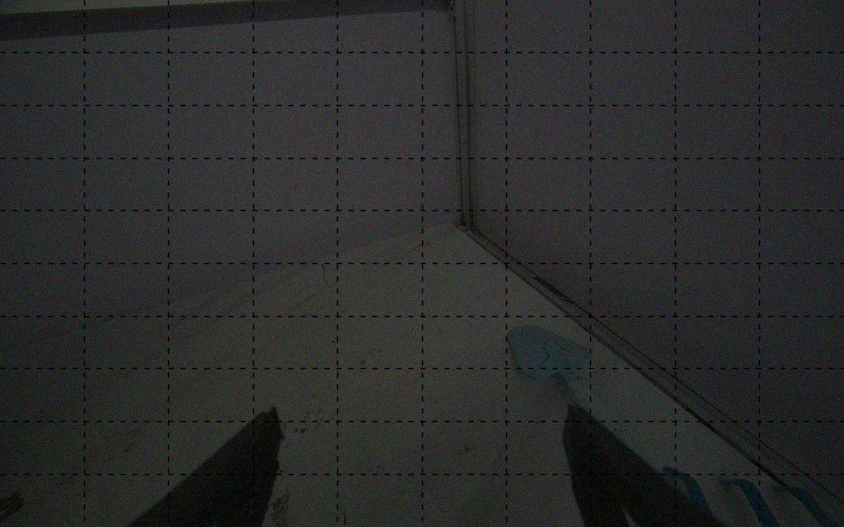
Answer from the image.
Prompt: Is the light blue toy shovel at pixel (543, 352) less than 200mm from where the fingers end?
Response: no

